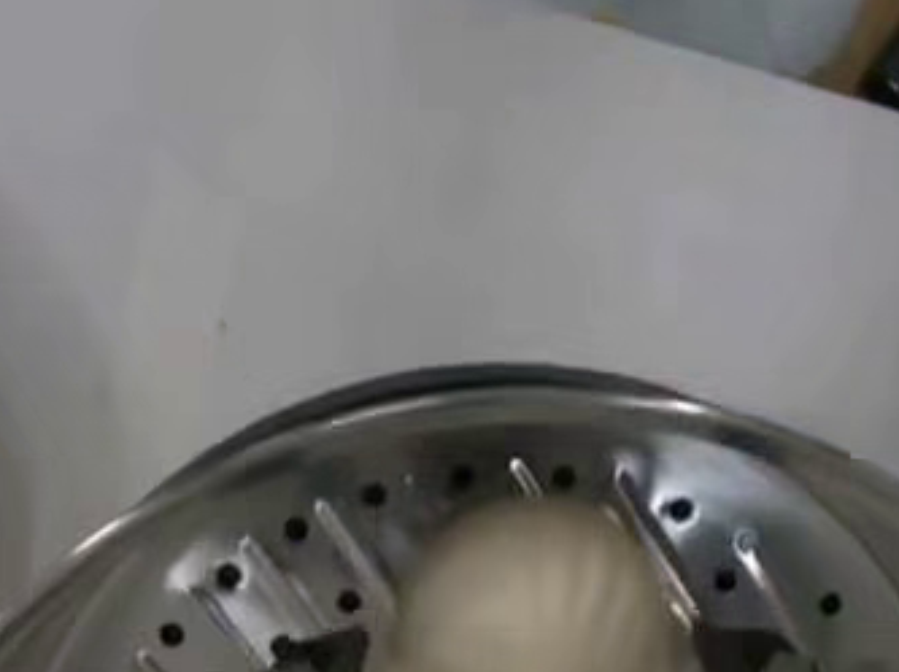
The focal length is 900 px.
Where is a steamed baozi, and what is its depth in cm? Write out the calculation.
Location: (519, 611)
Edge pixels: (398, 612), (665, 605)
Apparent size = sqrt((665 - 398)**2 + (612 - 605)**2) = 267 px
Physical size ~ 6.9 cm
Distance = focal length * physical size / apparent size = 900 * 6.9 / 267 = 23.3 cm
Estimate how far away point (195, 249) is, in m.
0.370
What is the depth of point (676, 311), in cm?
38.9
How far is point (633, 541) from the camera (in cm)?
23.4
